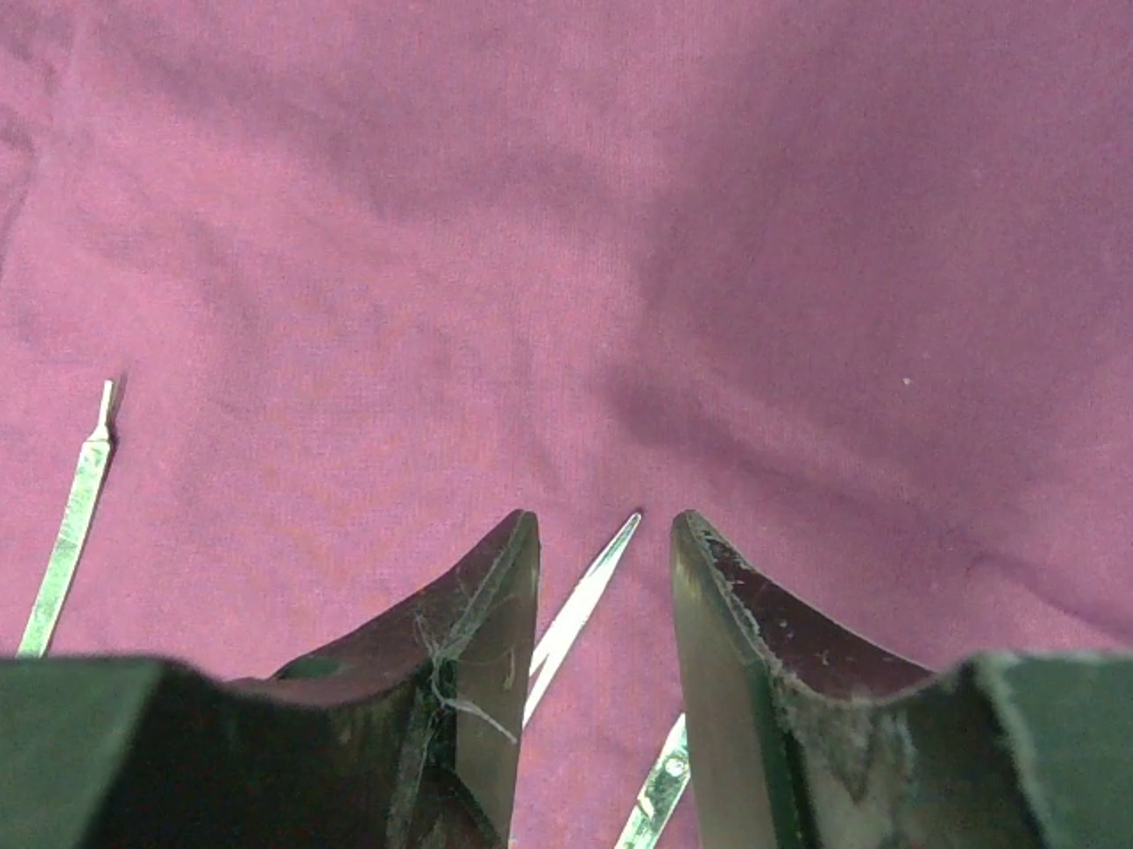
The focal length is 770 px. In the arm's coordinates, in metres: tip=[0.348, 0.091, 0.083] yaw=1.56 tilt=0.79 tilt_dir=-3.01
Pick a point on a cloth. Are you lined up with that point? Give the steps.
Cloth: pixel (863, 275)
Where the gripper would land if lowered straight down: (641, 470)
Error right in the image ~ 0.060 m
Error up in the image ~ 0.056 m
Image right, in the arm's axes = (cos(yaw), sin(yaw)) = (cos(1.56), sin(1.56)) = (0.011, 1.000)
Image up, in the arm's axes = (-sin(yaw), cos(yaw)) = (-1.000, 0.011)
Move = error right * image right + error up * image up = 0.060 * (0.011, 1.000) + 0.056 * (-1.000, 0.011) = (-0.055, 0.061) m
New position = tip + move = (0.348, 0.091) + (-0.055, 0.061) = (0.293, 0.152) m
Distance to move = sqrt((-0.055)**2 + 0.061**2) = 0.082 m
Lined up (within 0.02 m)? 0.082 >= 0.02, so no
